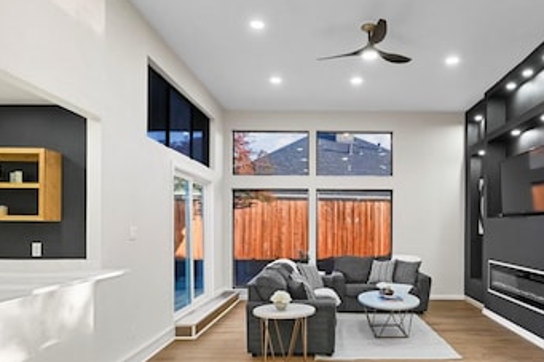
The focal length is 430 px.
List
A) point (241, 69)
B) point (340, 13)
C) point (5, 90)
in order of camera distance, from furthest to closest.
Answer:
1. point (241, 69)
2. point (340, 13)
3. point (5, 90)

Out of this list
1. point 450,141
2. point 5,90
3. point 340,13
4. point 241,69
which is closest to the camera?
point 5,90

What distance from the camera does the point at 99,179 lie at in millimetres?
3659

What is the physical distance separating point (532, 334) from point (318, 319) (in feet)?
8.52

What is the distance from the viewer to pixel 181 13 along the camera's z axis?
4.52m

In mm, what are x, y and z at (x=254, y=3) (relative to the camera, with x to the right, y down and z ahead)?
(-122, -1597, 4232)

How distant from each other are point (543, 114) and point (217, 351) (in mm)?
4489

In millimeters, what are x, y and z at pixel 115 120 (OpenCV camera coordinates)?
(-1292, -486, 3970)

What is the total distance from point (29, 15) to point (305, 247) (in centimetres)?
570

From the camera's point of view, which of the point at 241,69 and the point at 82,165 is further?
the point at 241,69

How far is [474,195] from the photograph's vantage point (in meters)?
7.18

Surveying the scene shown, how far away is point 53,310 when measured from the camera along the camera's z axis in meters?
3.11

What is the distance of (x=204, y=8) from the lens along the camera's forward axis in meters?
4.40

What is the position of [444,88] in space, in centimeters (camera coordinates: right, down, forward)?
(263, -138, 642)

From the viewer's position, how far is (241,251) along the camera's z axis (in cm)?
803

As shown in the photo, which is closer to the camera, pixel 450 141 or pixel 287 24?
pixel 287 24

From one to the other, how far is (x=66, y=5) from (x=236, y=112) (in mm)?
4832

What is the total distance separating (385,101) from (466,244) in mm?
2920

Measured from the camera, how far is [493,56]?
5172mm

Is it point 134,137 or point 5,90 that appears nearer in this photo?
point 5,90

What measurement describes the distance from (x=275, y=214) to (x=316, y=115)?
1.95 meters

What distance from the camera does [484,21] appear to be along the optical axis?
4.31 metres

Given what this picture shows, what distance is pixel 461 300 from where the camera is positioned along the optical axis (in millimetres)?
7204
